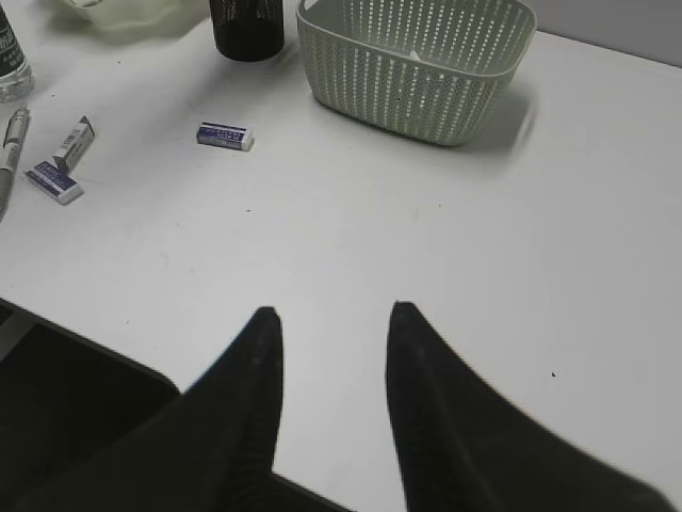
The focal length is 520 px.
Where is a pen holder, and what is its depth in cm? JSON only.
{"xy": [247, 26], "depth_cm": 54.7}
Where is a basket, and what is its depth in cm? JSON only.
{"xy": [418, 68], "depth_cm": 43.2}
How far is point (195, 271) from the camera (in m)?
0.399
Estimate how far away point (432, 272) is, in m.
0.408
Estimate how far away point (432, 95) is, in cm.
44.9
